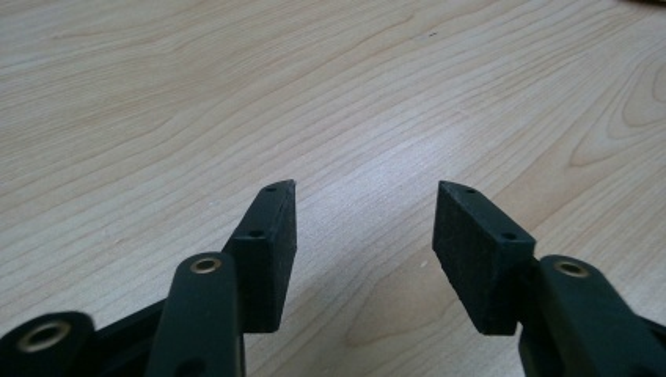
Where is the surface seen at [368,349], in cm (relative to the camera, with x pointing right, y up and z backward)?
(1.2, -5.4, -11.3)

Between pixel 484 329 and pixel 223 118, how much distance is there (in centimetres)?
14.1

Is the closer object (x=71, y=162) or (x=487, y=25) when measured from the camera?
(x=71, y=162)

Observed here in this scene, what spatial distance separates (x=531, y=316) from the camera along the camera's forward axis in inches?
2.62

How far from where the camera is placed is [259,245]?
7.1 centimetres

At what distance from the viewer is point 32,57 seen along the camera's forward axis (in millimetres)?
184

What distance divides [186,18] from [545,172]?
0.217 meters

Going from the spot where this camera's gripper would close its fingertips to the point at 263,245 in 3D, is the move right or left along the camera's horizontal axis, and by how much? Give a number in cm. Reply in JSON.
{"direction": "left", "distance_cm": 2.5}

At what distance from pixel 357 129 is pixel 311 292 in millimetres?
80

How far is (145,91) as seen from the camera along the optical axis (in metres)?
0.173

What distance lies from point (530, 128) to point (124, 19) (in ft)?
0.781

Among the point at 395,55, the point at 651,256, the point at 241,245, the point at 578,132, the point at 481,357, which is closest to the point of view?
the point at 241,245

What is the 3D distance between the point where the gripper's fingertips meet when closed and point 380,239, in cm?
2.7

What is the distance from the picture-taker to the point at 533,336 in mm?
65

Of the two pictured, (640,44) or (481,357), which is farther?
(640,44)

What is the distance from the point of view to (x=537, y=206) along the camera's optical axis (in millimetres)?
144

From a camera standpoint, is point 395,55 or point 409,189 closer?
point 409,189

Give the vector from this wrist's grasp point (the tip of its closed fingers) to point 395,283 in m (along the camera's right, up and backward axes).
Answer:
(0.013, -0.029, -0.013)

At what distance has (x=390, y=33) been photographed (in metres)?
0.204

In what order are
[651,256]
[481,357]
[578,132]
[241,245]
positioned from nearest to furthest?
1. [241,245]
2. [481,357]
3. [651,256]
4. [578,132]

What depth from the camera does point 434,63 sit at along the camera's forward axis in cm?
19.1

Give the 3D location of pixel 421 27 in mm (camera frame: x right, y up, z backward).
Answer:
(56, 99, -208)

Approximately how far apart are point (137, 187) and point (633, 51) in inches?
11.04

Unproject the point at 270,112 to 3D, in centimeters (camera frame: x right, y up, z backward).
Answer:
(-3.0, 3.7, -16.8)

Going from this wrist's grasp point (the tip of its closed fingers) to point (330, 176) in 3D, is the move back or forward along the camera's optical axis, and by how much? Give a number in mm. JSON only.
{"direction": "forward", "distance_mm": 37}

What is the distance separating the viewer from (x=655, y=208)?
0.475 ft

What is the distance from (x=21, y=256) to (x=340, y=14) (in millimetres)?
201
